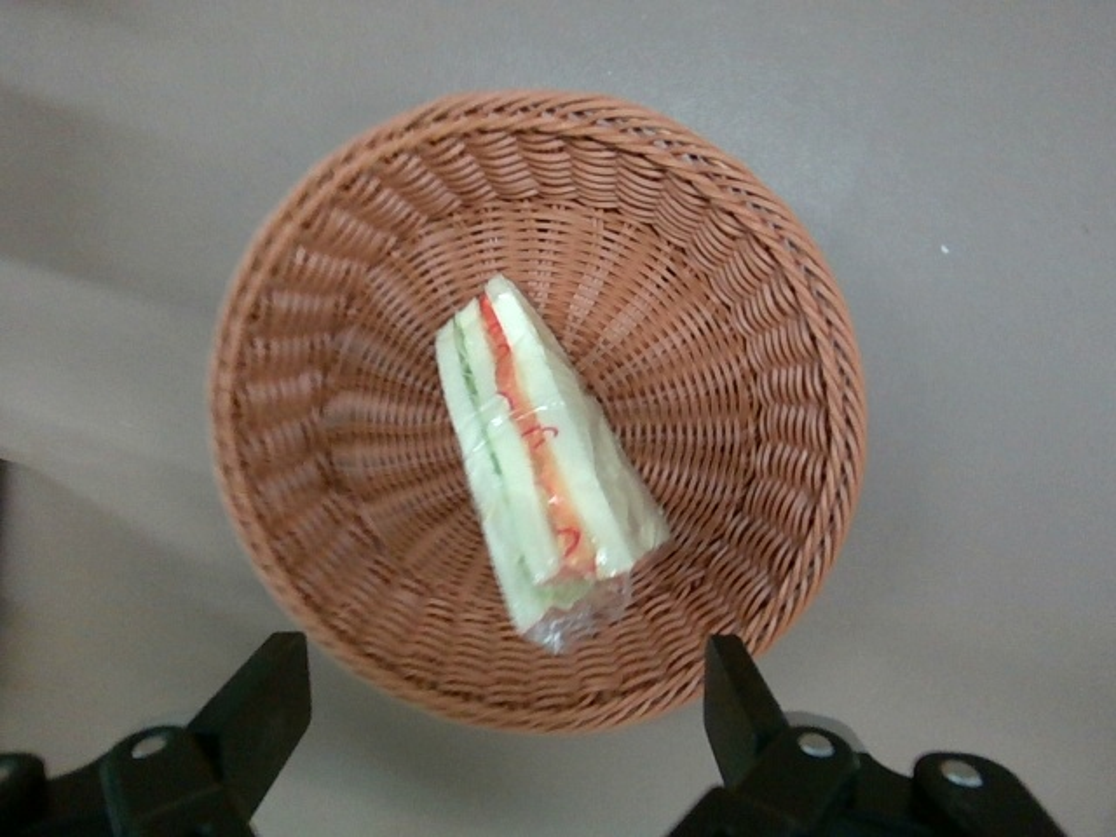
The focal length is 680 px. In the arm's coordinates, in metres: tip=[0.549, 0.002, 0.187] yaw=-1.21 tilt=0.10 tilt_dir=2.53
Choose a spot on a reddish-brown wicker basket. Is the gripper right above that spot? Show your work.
Reddish-brown wicker basket: pixel (684, 288)
Spot straight below the gripper: (545, 523)
Error right in the picture ≈ 0.057 m
Error up in the picture ≈ 0.080 m
Picture right, in the arm's axes = (cos(yaw), sin(yaw)) = (cos(-1.21), sin(-1.21)) = (0.353, -0.936)
Picture up, in the arm's axes = (-sin(yaw), cos(yaw)) = (0.936, 0.353)
Move = error right × picture right + error up × picture up = 0.057 × (0.353, -0.936) + 0.080 × (0.936, 0.353) = (0.095, -0.025) m
New position = tip + move = (0.549, 0.002) + (0.095, -0.025) = (0.644, -0.023) m
Distance to move = √(0.095² + (-0.025)²) = 0.098 m
Lined up (within 0.02 m)? 0.098 ≥ 0.02, so no
